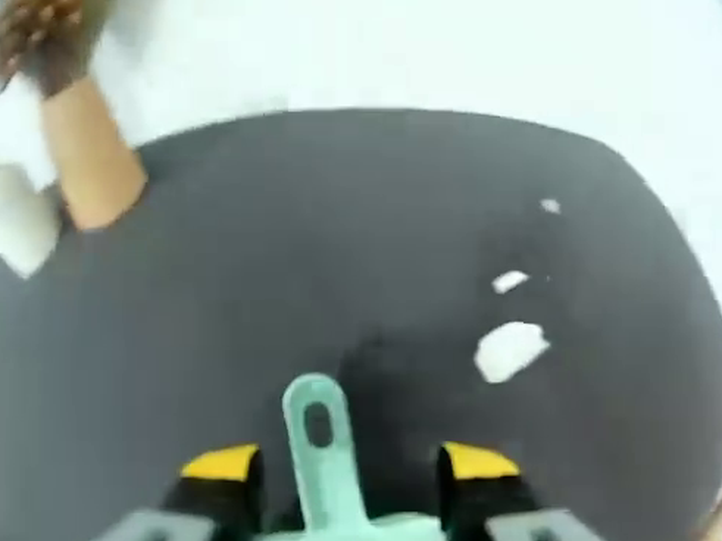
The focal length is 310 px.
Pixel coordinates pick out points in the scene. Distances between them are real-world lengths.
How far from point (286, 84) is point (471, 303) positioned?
32.2 centimetres

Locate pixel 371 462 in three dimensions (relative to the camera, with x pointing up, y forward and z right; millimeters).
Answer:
(-105, 147, 7)

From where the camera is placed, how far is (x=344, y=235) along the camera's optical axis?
23.6cm

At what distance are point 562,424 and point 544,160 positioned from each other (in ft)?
1.141

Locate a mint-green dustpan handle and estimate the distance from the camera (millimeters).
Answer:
(313, 430), 155 millimeters

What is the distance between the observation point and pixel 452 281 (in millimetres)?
222

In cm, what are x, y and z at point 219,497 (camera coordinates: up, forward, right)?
(-6.1, 6.1, -3.9)

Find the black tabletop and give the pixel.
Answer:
(308, 241)

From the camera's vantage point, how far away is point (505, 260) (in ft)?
0.791

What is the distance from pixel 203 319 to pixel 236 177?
0.482 ft

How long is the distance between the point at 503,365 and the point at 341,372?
4.34 inches

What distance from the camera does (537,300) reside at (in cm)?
22.2

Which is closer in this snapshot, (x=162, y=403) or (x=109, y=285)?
(x=162, y=403)

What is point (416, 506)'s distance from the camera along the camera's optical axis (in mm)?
134

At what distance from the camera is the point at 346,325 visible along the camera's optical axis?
0.636 feet

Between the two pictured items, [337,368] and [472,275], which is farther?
[472,275]

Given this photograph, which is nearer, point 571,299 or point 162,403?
point 162,403

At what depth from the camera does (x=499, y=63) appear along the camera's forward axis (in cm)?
34.5

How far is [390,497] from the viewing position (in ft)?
0.447
